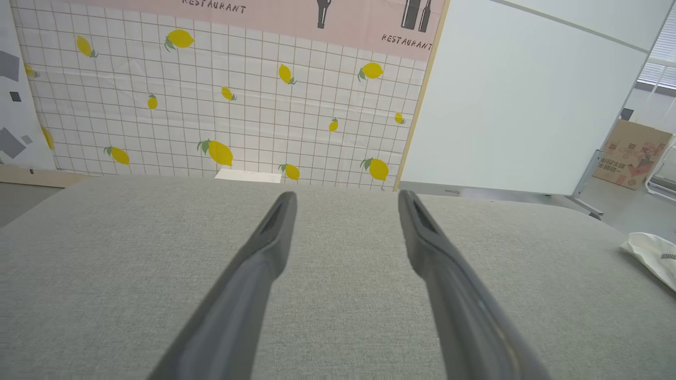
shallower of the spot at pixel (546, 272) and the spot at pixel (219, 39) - The spot at pixel (546, 272).
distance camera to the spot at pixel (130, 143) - 33.9 inches.
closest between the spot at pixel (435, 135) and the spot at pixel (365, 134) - The spot at pixel (365, 134).
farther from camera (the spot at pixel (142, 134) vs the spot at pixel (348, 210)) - The spot at pixel (142, 134).
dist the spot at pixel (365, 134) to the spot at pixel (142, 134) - 29.9 inches.
